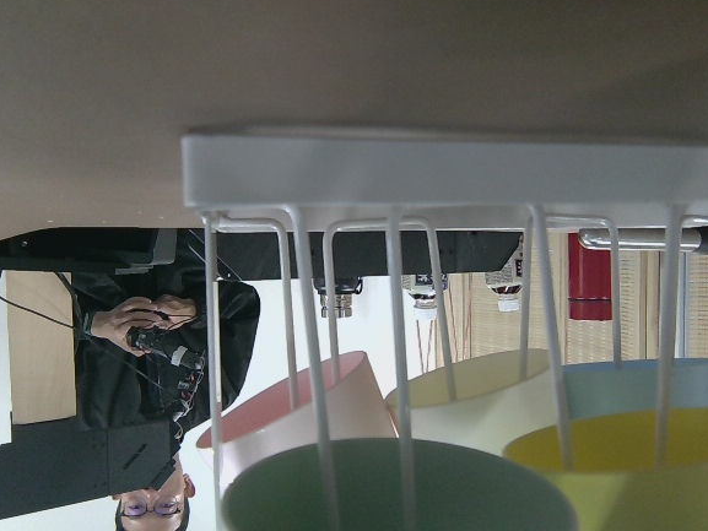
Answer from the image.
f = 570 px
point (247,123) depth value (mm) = 113
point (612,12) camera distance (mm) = 63
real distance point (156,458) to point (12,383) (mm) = 269
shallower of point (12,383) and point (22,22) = point (22,22)
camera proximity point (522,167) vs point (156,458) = point (522,167)
